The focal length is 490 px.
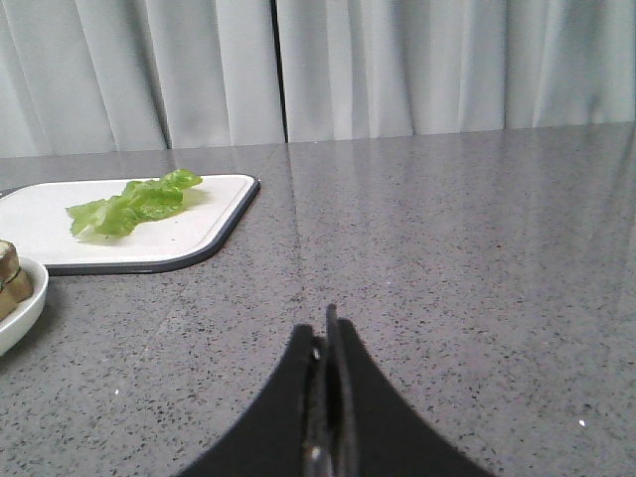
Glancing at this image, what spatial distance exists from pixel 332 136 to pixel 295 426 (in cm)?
73.0

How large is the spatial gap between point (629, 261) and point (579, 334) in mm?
106

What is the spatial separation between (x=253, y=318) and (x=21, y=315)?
0.451 ft

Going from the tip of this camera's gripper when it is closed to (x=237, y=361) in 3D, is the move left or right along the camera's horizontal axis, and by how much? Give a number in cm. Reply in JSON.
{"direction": "left", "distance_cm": 4.7}

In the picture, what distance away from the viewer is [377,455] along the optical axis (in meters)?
0.064

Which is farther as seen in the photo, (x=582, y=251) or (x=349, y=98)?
(x=349, y=98)

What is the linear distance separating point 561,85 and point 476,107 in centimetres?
12.0

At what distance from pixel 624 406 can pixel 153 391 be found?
227 mm

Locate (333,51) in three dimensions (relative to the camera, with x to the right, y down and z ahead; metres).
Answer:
(0.027, -0.257, 0.719)

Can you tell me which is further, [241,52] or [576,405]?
[241,52]

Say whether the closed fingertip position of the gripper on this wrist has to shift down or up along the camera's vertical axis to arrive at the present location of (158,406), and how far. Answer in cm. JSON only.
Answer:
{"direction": "down", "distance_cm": 5.8}

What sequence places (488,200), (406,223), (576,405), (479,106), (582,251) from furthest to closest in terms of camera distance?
(479,106) > (488,200) > (406,223) > (582,251) > (576,405)

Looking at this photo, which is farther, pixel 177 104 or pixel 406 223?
pixel 177 104

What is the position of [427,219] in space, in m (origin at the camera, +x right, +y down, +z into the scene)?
(0.102, -0.007, 0.444)

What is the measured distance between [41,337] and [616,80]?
0.765 m

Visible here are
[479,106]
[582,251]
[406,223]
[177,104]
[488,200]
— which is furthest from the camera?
[177,104]

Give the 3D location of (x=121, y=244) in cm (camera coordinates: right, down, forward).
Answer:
(-16.7, 1.5, 42.5)

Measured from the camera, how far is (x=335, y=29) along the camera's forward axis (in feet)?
2.307

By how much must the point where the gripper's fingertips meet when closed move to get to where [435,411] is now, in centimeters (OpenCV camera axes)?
(5.3, 5.4, 11.3)

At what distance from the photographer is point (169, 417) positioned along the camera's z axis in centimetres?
23.9

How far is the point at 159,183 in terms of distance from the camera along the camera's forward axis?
1.603 feet

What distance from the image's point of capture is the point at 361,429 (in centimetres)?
7.1

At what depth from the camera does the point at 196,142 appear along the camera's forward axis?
801mm

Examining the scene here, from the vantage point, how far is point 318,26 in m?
0.716

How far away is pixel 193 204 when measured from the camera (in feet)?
1.679

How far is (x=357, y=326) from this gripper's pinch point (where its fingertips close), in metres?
0.183

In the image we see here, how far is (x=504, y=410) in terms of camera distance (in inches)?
8.93
